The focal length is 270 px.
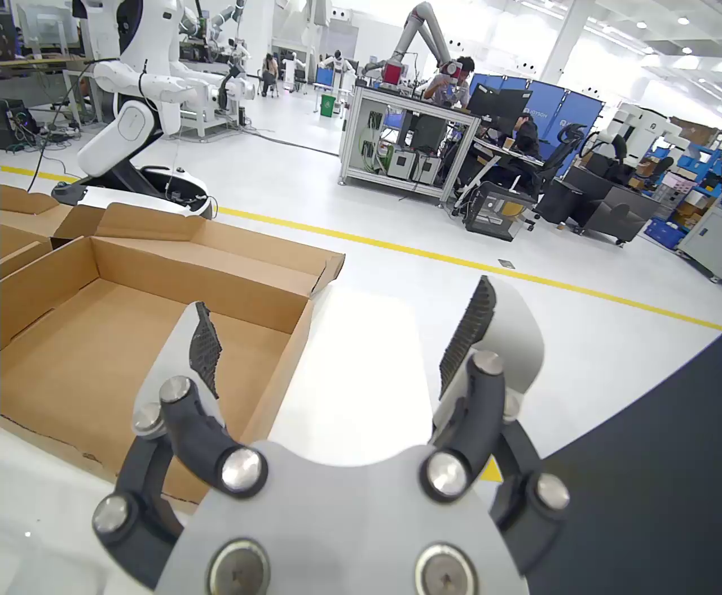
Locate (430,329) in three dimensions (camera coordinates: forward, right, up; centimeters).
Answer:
(156.1, 47.9, -25.9)

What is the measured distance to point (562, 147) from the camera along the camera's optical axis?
2.484 meters

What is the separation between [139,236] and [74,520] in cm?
37.1

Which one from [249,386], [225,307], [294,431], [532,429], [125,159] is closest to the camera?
[294,431]

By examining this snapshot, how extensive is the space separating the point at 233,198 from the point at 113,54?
4.628 feet

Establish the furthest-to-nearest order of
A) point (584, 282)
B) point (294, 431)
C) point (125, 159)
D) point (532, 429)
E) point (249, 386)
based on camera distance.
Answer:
point (584, 282) > point (125, 159) > point (532, 429) > point (249, 386) > point (294, 431)

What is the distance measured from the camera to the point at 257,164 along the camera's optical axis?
2923 mm

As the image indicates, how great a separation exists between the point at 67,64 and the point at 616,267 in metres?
6.393

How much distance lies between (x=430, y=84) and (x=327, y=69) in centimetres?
329.6

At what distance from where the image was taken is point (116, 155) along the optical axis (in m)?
1.242

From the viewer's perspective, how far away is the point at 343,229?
224.8 centimetres

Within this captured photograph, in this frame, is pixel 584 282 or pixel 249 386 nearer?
pixel 249 386

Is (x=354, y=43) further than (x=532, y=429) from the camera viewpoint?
Yes

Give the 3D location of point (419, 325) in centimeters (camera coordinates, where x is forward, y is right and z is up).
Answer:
(157.1, 41.8, -23.4)

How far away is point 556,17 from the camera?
13.259ft

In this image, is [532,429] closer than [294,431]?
No

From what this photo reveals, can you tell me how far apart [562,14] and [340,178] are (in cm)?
513.9

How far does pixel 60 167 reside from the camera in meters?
2.201

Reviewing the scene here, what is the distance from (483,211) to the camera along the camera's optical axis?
2.645 meters

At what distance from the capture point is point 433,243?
2358mm

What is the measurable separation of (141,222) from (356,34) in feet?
19.692

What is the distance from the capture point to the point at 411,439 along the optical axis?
0.926 ft

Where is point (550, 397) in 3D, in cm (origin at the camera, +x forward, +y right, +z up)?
(133.8, 106.4, -58.6)
